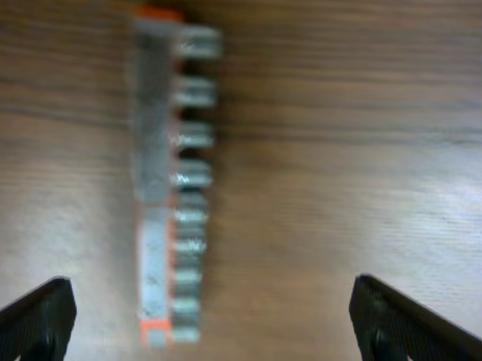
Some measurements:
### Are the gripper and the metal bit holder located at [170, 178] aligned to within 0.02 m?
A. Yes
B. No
B.

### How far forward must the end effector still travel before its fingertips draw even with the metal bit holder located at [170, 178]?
0.7 in

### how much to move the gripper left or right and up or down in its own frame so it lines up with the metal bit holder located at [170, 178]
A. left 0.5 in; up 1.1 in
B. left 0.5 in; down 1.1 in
A.

